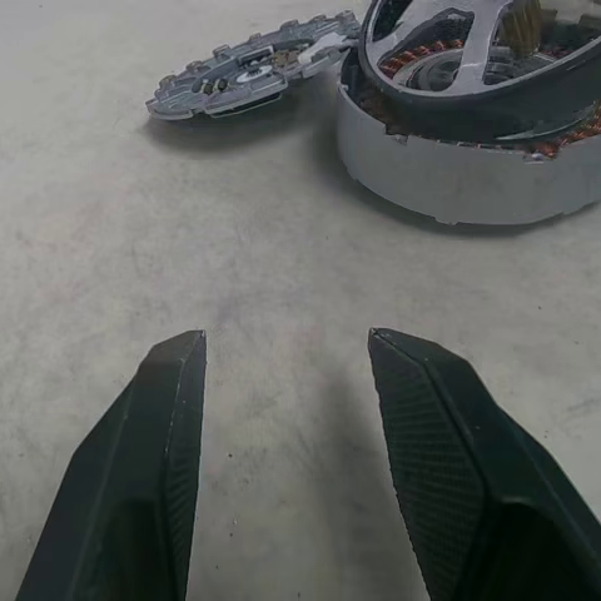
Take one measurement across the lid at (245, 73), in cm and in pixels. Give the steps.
True size ≈ 7.0 cm
Endpoints: (149, 109), (358, 32)
Size in pixels = √((358 − 149)² + (109 − 32)²) = 223 px
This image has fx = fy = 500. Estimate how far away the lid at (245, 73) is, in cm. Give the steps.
Depth = focal length × true size ÷ size in pixels = 500 × 7.0 ÷ 223 = 15.7 cm
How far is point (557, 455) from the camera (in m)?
0.08
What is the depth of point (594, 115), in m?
0.12
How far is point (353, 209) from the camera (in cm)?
13.8
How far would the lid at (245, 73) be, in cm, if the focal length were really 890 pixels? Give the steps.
Depth = focal length × true size ÷ size in pixels = 890 × 7.0 ÷ 223 = 27.9 cm
